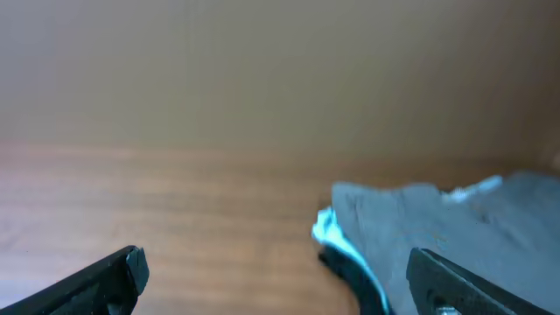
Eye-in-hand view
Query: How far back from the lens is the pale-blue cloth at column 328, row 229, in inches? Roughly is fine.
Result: 15 in
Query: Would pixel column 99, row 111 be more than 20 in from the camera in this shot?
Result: yes
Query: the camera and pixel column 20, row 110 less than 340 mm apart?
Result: no
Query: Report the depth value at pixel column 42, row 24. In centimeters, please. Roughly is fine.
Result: 55 cm
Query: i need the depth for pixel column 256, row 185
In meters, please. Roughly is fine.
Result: 0.51 m
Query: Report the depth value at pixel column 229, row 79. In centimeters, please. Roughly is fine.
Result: 57 cm
